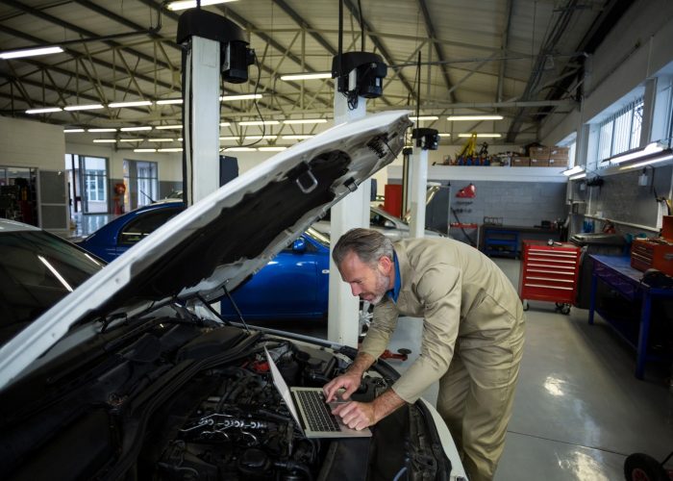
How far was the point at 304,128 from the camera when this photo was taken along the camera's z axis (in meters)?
18.4

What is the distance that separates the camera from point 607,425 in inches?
106

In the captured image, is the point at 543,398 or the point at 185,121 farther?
the point at 543,398

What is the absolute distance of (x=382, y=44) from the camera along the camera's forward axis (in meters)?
9.12

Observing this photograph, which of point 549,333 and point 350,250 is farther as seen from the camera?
point 549,333

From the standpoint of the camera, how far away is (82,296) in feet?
2.57

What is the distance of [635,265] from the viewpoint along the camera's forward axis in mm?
3842

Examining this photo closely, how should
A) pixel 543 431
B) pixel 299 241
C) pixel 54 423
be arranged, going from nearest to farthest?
pixel 54 423
pixel 543 431
pixel 299 241

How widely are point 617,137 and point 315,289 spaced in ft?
21.1

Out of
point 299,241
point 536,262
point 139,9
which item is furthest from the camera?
point 139,9

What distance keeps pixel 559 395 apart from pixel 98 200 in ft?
68.9

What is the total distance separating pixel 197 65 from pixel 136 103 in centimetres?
904

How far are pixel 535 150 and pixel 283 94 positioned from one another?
25.0 feet

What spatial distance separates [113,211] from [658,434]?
64.4 feet

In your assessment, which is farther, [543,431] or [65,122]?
[65,122]

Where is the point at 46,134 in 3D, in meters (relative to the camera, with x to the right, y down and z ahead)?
(-8.67, -3.18, 12.19)

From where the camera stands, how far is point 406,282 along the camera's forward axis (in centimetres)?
153

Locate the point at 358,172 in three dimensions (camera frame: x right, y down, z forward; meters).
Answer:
(0.08, -0.26, 1.58)

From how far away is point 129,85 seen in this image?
39.3 feet

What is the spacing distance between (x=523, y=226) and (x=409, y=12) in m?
5.94

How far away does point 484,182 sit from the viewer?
10773 millimetres

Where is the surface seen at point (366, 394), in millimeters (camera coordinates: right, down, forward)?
(115, 585, 1545)

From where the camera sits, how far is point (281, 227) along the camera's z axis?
5.32 feet
